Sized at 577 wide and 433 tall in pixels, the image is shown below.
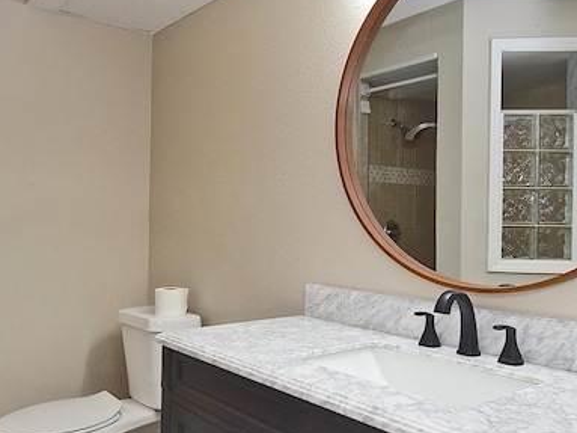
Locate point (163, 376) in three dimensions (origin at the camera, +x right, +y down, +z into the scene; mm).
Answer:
(-340, 432, 1508)

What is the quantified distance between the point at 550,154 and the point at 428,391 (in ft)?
2.01

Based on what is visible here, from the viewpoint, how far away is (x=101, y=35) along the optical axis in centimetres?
263

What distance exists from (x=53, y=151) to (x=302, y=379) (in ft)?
6.16

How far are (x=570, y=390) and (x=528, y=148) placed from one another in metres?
0.56

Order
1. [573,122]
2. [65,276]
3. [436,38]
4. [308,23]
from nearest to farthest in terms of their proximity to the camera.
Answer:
[573,122] < [436,38] < [308,23] < [65,276]

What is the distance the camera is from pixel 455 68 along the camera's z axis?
1517 millimetres

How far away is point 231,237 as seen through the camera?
2226mm

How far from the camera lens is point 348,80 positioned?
172 cm

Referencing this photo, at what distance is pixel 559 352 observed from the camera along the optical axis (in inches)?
47.9

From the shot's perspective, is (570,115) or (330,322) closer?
(570,115)

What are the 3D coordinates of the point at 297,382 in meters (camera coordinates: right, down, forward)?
(0.02, 0.31, 1.07)

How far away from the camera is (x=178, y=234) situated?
8.40 ft

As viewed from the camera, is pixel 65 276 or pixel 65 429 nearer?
pixel 65 429

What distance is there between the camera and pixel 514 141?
1383mm

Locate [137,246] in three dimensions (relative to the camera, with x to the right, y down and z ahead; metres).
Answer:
(-0.75, 0.15, 2.75)

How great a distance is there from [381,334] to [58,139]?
68.9 inches

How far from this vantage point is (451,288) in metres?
1.45

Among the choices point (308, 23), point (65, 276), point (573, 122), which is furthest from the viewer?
point (65, 276)

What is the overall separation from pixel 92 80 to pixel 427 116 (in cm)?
170

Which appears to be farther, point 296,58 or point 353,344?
point 296,58

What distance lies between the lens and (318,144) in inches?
72.5

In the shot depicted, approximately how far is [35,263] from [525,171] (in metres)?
2.02
